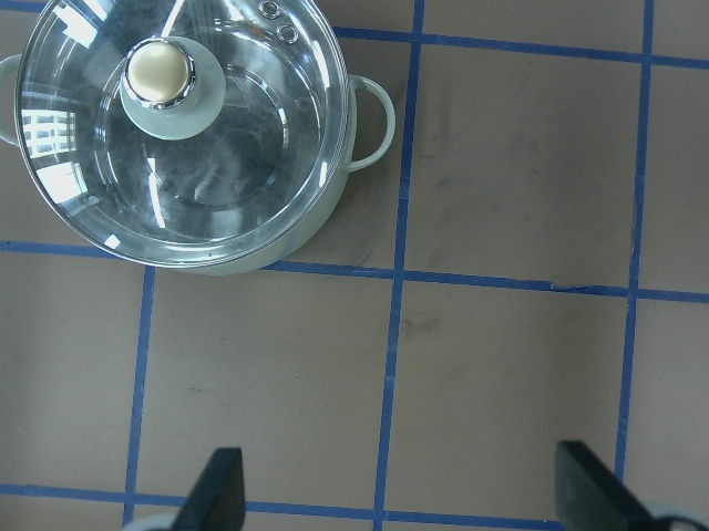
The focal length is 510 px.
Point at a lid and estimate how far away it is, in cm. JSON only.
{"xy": [183, 122], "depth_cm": 33.7}
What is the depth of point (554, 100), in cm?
51.2
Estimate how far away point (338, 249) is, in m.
0.504
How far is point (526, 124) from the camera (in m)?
0.510
